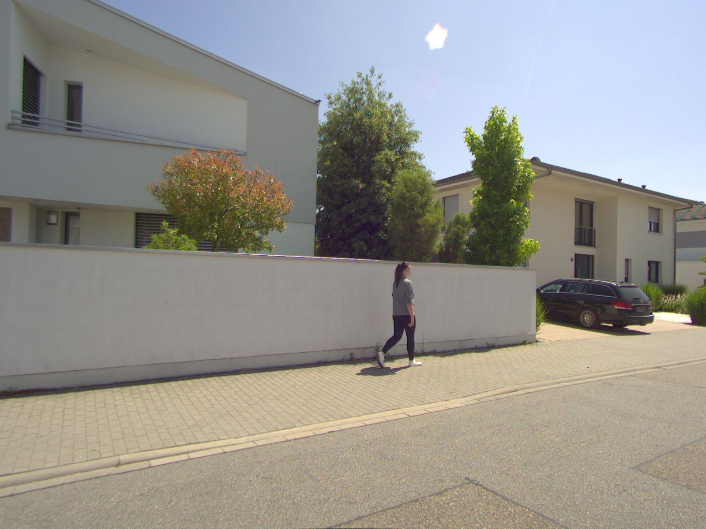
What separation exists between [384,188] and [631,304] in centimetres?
826

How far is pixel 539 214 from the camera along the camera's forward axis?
67.3 ft

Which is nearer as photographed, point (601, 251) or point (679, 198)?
point (601, 251)

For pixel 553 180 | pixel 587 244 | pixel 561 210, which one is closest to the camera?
pixel 553 180

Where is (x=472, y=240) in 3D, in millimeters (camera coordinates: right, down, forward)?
(2908, -569, 10608)

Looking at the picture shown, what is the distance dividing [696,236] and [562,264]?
20074 millimetres

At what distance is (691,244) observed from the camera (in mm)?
33765

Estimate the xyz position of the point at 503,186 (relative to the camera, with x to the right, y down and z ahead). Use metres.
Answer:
(3.67, -1.83, 10.65)

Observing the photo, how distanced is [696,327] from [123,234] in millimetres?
17804

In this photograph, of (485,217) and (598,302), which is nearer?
(485,217)

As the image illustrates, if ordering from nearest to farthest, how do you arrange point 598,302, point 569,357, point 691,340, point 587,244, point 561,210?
point 569,357
point 691,340
point 598,302
point 561,210
point 587,244

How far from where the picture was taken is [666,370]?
751 cm

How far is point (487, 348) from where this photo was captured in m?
9.28

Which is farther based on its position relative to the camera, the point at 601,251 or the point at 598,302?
the point at 601,251

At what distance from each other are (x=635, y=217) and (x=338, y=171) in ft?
61.6

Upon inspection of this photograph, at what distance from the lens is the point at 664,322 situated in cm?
1594

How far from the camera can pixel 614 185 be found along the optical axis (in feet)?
67.9

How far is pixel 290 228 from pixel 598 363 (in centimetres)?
776

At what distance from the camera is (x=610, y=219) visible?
73.1ft

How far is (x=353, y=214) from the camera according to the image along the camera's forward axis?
39.6 ft

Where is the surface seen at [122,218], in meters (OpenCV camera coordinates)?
(-5.52, -1.05, 10.40)

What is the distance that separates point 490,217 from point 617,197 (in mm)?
15837

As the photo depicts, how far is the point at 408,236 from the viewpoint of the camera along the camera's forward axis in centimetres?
922
